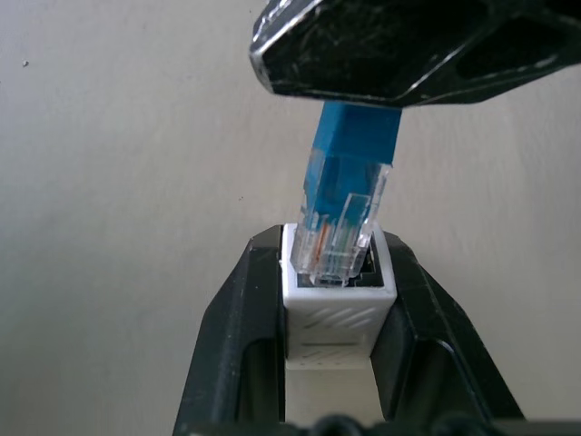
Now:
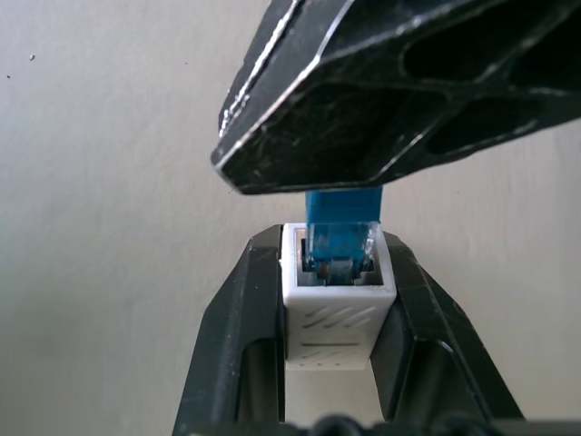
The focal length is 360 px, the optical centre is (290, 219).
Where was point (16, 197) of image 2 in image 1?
[9, 203]
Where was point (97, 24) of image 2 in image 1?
[96, 34]
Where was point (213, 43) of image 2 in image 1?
[214, 59]
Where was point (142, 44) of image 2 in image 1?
[143, 56]
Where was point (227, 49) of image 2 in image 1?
[228, 66]
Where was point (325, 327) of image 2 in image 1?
on the gripper
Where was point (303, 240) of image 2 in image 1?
on the gripper
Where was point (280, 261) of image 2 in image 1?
on the gripper
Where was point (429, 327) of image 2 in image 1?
on the gripper
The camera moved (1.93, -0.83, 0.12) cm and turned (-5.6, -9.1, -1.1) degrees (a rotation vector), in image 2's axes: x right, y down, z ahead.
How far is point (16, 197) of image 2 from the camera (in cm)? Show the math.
Match in image 1: (9, 203)
Lens distortion: too large to triangulate
Depth: about 9.7 cm
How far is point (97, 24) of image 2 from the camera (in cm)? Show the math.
Match in image 1: (96, 34)
Lens distortion: small
With the camera's turn undone = (96, 34) rotated by (5.6, 9.1, 1.1) degrees = (160, -1)
Parallax in x = 160 - 97 = 63 px
Pixels from centre = 160 - 290 = -130 px
Depth = (focal length * move right - pixels from centre * move ahead) / parallax = (360 * 1.93 - (-130) * 0.12) / 63 = (694.8 - (-15.6)) / 63 = 710.4 / 63 = 11.3 cm
